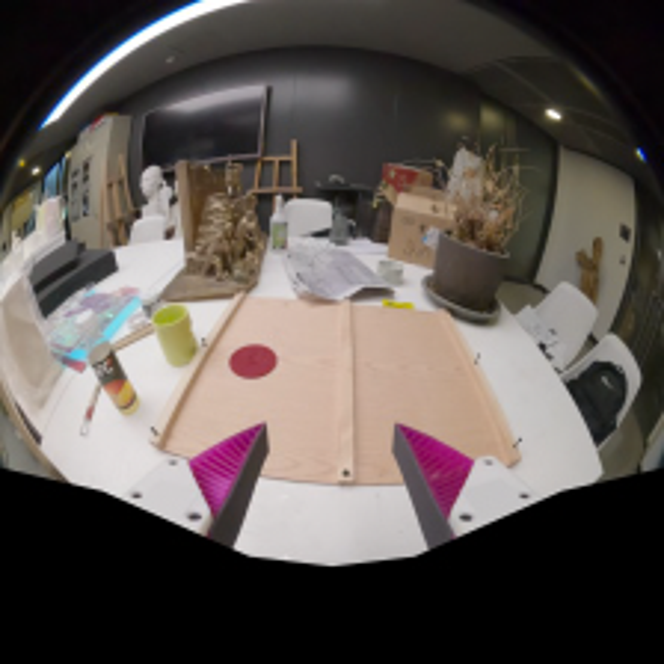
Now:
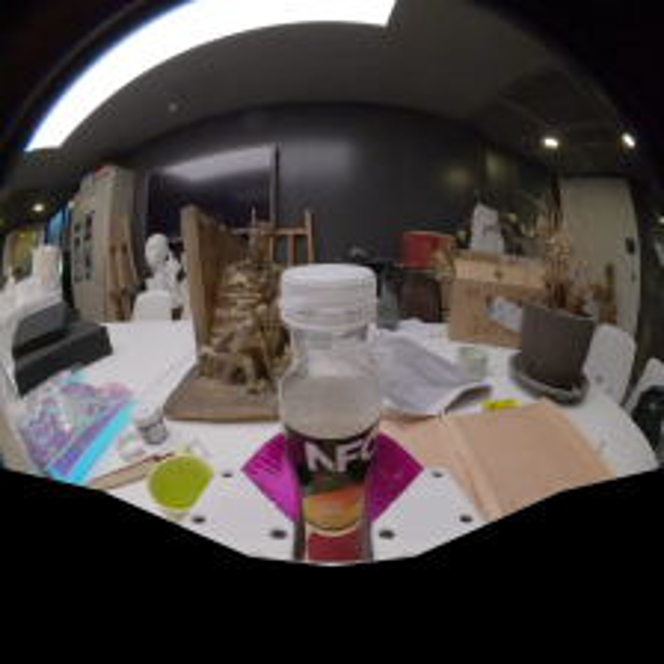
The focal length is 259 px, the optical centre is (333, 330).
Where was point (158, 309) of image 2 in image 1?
[153, 232]
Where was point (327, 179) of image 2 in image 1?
[316, 112]
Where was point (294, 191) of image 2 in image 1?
[284, 122]
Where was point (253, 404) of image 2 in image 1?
[218, 286]
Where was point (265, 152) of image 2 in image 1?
[257, 89]
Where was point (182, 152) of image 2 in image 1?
[178, 93]
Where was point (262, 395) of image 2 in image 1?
[225, 281]
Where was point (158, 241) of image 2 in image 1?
[153, 172]
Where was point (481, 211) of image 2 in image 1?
[464, 156]
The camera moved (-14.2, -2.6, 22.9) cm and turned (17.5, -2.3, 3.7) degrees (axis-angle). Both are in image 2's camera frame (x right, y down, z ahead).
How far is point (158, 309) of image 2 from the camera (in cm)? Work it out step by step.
Same point in image 1: (153, 232)
Lens distortion: too large to triangulate
Estimated depth ≈ 150.0 cm
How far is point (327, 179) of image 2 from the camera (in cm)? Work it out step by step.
Same point in image 1: (316, 112)
Lens distortion: too large to triangulate
Estimated depth ≈ 213.2 cm
